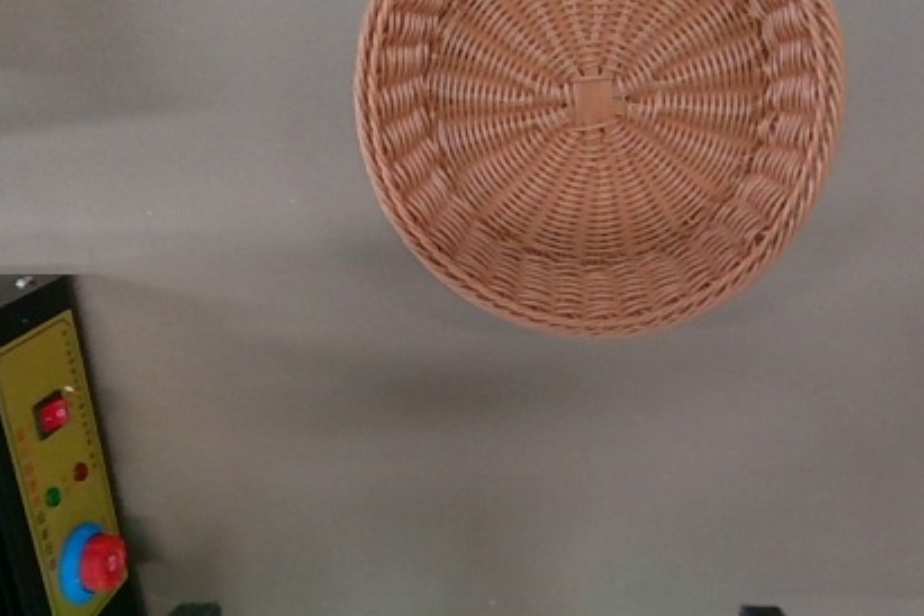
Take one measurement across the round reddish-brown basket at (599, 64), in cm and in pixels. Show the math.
Actual size ≈ 28.7 cm
Edges: (358, 84), (841, 84)
Size in pixels = 841 - 358 = 483 px
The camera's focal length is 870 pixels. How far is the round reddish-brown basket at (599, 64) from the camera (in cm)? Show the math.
Depth = focal length * actual size / size in pixels = 870 * 28.7 / 483 = 51.7 cm
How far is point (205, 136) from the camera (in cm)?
59.3
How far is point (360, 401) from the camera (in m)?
0.658
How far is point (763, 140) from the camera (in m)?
0.562
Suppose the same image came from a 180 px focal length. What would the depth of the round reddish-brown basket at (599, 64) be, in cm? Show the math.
Depth = focal length * actual size / size in pixels = 180 * 28.7 / 483 = 10.7 cm
